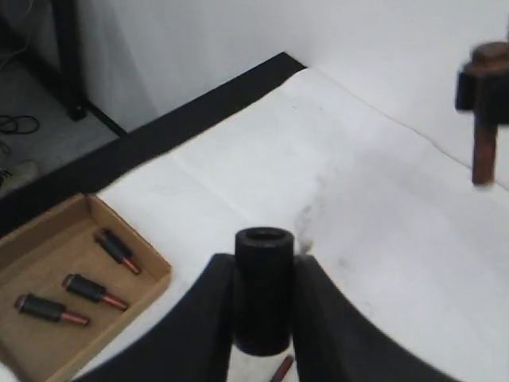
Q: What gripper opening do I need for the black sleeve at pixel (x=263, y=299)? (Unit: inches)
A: 0.6 inches
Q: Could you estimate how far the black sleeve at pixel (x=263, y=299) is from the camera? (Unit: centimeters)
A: 10.6 centimeters
